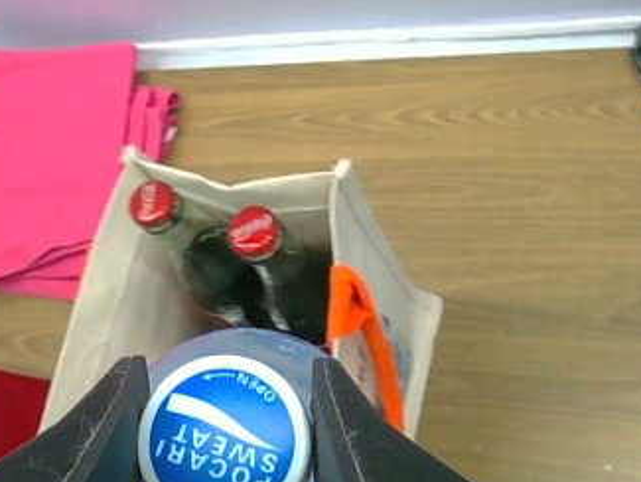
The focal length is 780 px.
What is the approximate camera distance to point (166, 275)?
0.504m

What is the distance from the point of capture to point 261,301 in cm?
50.7

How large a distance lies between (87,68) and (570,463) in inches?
24.26

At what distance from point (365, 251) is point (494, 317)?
0.196m

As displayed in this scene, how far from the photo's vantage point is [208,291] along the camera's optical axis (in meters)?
0.488

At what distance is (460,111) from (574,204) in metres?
0.135

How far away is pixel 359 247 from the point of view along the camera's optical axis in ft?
1.518

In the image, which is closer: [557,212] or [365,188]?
[557,212]

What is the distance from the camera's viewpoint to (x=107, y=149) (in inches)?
30.68

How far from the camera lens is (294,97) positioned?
771 millimetres

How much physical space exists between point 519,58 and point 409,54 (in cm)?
10.2

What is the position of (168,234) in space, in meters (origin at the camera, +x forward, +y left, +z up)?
(0.436, 0.086, 0.004)

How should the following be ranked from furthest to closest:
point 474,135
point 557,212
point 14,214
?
point 14,214, point 474,135, point 557,212

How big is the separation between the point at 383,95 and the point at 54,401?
0.439m

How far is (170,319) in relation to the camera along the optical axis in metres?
0.516

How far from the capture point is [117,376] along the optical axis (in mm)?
128

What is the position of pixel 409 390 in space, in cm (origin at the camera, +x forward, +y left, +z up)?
(58.7, -6.6, -11.3)

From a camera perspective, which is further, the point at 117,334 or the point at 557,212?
the point at 557,212

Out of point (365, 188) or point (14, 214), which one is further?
point (14, 214)

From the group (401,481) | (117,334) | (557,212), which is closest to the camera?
(401,481)

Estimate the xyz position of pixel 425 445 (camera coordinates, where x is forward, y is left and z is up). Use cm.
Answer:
(60.8, -8.1, -16.0)

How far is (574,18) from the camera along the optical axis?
27.97 inches

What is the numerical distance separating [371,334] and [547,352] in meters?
0.251
